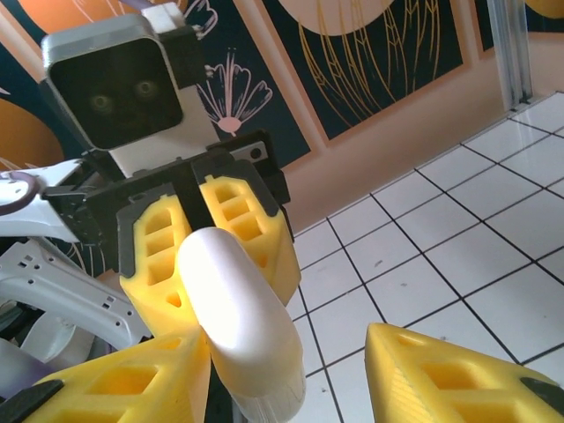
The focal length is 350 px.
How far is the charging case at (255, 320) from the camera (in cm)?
8.9
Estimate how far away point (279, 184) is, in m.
0.193
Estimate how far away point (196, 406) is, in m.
0.078
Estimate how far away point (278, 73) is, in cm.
64.2
